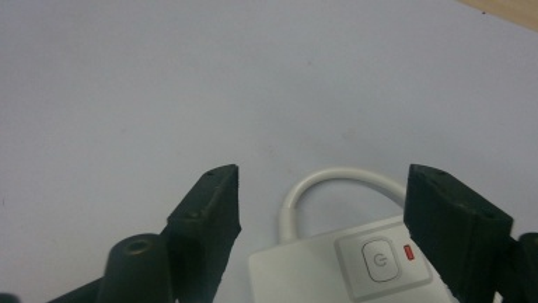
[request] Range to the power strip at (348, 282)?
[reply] 13.3 centimeters
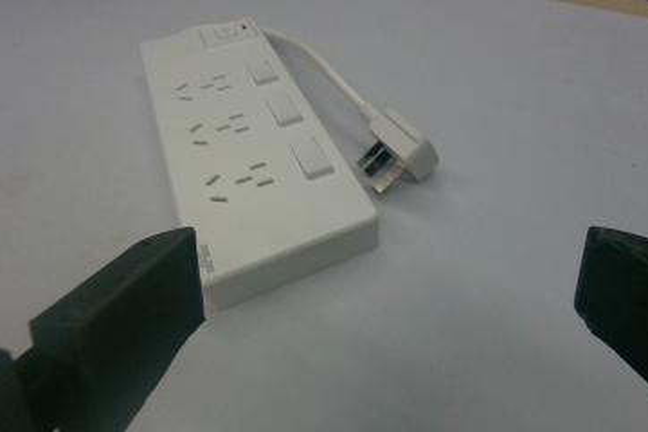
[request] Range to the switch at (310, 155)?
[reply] 20.1 centimeters
